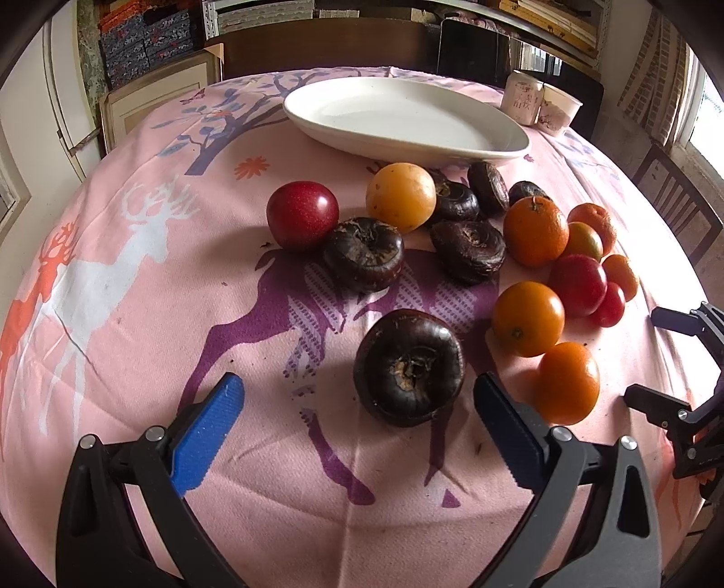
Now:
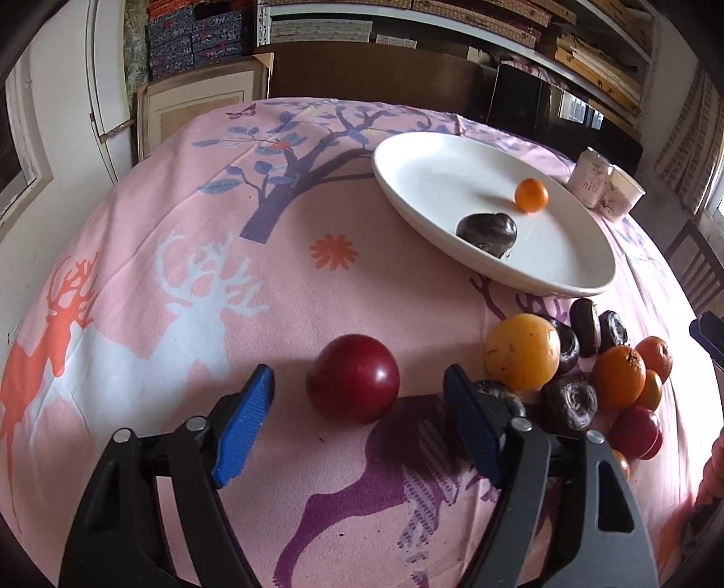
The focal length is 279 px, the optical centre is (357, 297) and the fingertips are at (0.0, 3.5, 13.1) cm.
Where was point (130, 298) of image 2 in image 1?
[102, 232]
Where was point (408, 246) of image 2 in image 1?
[313, 154]
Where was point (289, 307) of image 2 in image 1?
[213, 205]
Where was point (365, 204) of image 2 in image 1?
[283, 135]
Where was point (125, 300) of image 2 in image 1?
[99, 234]
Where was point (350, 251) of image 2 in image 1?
[264, 164]
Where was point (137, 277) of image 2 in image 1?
[108, 218]
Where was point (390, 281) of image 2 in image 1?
[293, 176]
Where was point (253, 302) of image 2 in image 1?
[189, 209]
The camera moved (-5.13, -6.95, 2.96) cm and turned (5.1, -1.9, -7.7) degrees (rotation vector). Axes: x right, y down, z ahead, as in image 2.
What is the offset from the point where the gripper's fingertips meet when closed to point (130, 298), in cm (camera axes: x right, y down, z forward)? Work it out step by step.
Same point in image 1: (102, 232)
Lens distortion: too large to triangulate
Depth by eye ≈ 13.9 cm
Right of the camera ≈ -15.1 cm
Down from the camera ≈ 0.1 cm
From the fingertips = (right, down, depth) − fingertips = (-15.1, 0.1, 13.9) − (0.0, 3.5, 13.1) = (-15.1, -3.4, 0.8) cm
Would closing now pinch that exact spot? no
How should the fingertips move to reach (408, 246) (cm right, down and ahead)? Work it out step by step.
Same point in image 1: (313, 154)
Lens distortion: noticeable, but triangulation still works here
Without the rotation = (313, 154) rotated by (-5.1, 1.9, 7.7) degrees = (341, 181)
Disparity in x = 341 − 408 = -67 px
Pixels from centre = 341 − 357 = -16 px
Depth = (focal length × move right − pixels from centre × move ahead) / disparity = (279 × (-5.13) − (-16) × 2.96) / (-67) = (-1431.27 − (-47.36)) / (-67) = -1383.91 / (-67) = 20.7 cm
Right of the camera = (x − centre x) × depth / focal length = (408 − 357) × 20.7 / 279 = 3.8 cm
Down from the camera = (y − centre y) × depth / focal length = (246 − 297) × 20.7 / 279 = -3.8 cm
From the fingertips = (right, down, depth) − fingertips = (3.8, -3.8, 20.7) − (0.0, 3.5, 13.1) = (3.8, -7.3, 7.6) cm
Would closing now pinch that exact spot? no
